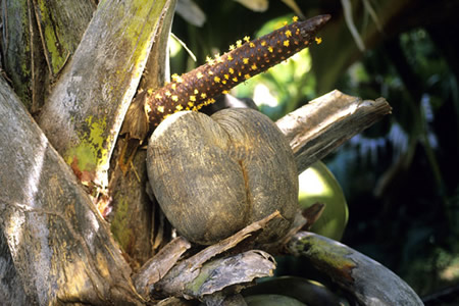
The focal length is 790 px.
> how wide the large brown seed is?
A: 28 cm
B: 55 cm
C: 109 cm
A
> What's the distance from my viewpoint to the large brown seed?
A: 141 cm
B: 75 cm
A
